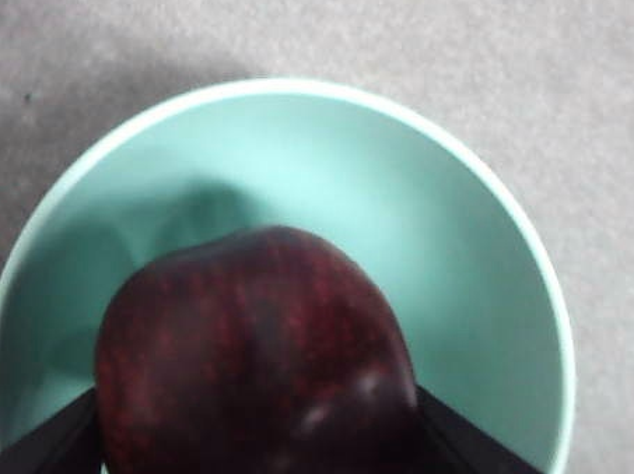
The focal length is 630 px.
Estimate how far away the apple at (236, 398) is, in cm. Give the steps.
True span ≈ 5.3 cm
Opposite edges: (101, 425), (409, 364)
Apparent span = √((409 − 101)² + (425 − 364)²) = 314 px
Depth = focal length × true span ÷ apparent span = 630 × 5.3 ÷ 314 = 10.6 cm
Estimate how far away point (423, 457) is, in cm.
10.4
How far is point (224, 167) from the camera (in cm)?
15.7
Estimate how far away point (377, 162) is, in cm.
15.1
